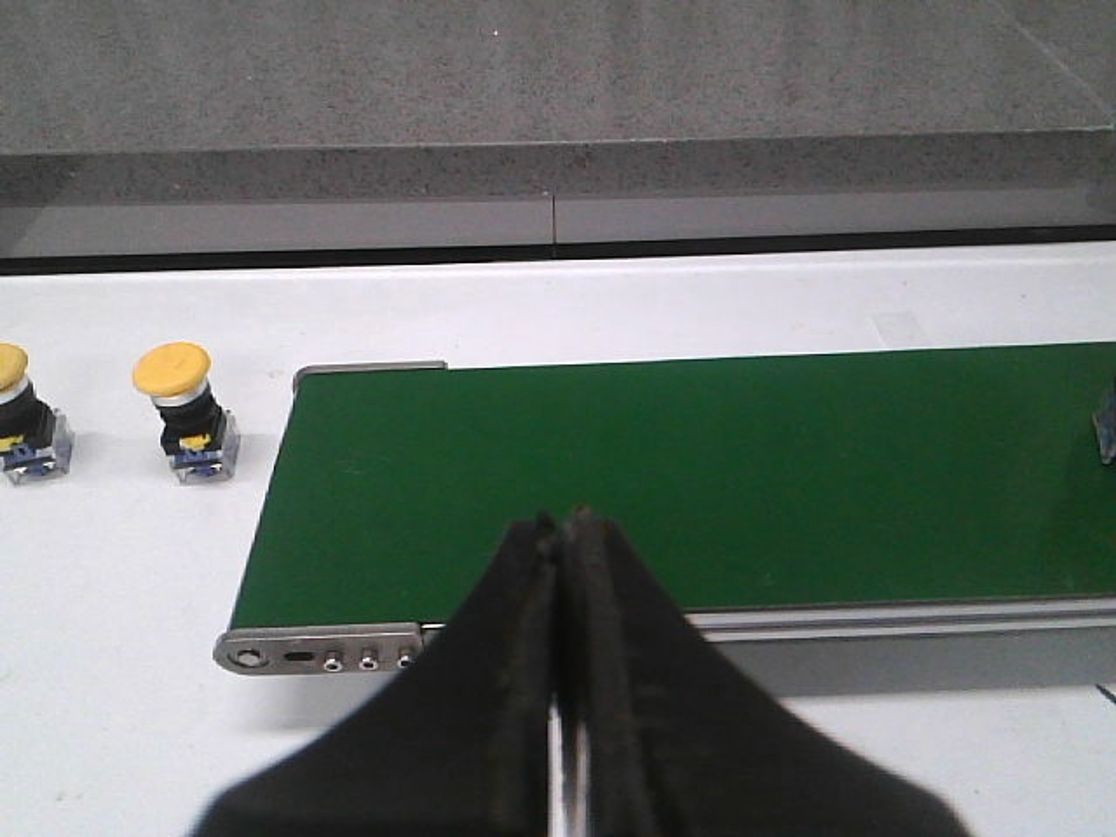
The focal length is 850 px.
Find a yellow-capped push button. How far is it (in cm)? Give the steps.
Pixel: (171, 370)
Edge pixels: (133, 369), (208, 369)
Size in the image = 208 - 133 = 75 px
True size: about 3.8 cm
Distance = focal length * true size / size in the image = 850 * 3.8 / 75 = 43.1 cm
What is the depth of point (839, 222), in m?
0.626
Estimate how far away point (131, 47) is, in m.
0.693
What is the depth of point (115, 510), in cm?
47.1
